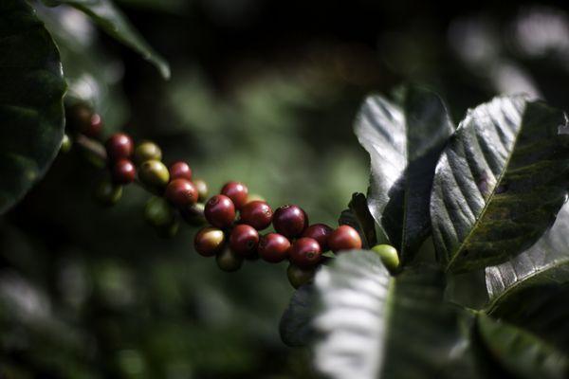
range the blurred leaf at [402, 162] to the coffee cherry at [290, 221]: 6 cm.
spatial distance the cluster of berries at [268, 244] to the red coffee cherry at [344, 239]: 3 cm.
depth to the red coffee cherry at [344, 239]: 37 cm.
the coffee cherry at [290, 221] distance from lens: 39 cm.
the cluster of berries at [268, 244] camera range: 38 cm.
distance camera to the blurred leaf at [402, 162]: 41 cm.
